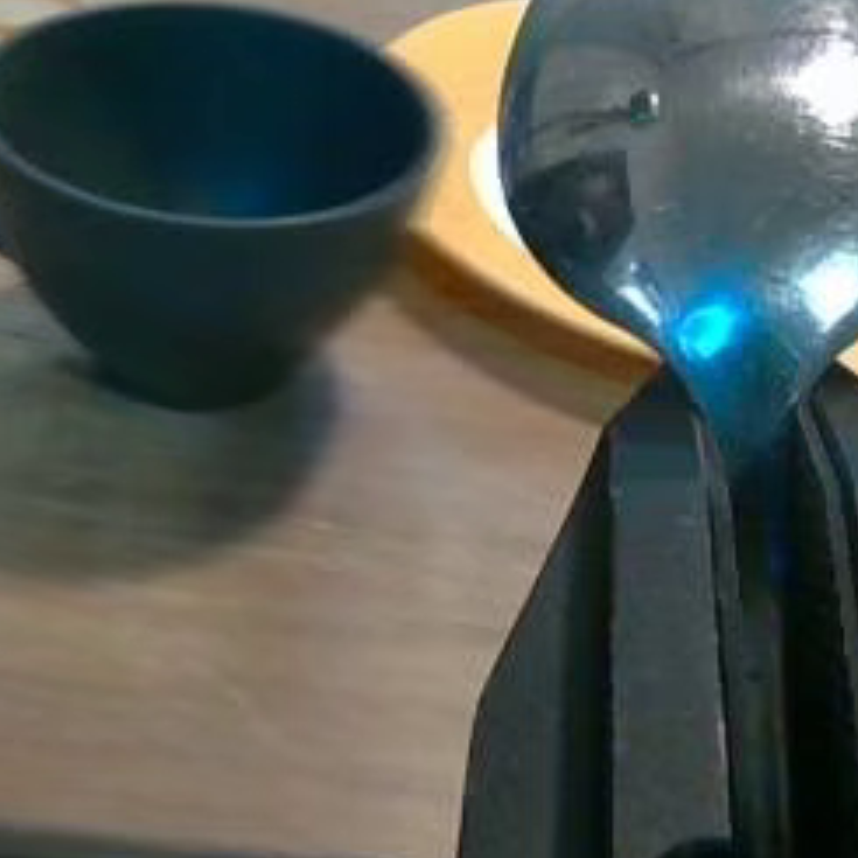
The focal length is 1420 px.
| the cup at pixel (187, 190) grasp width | 9.4 centimetres |
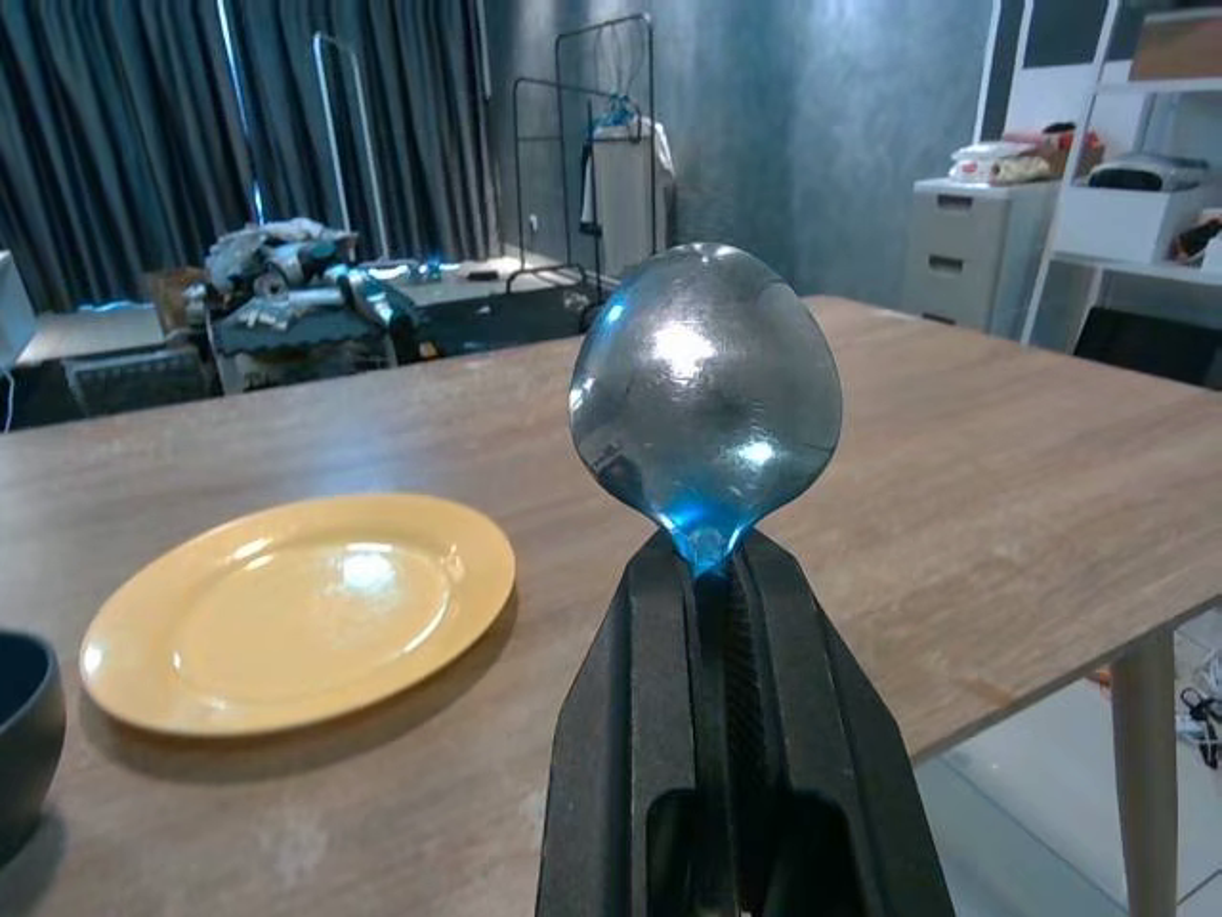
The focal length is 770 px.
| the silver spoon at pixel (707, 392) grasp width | 4.4 centimetres |
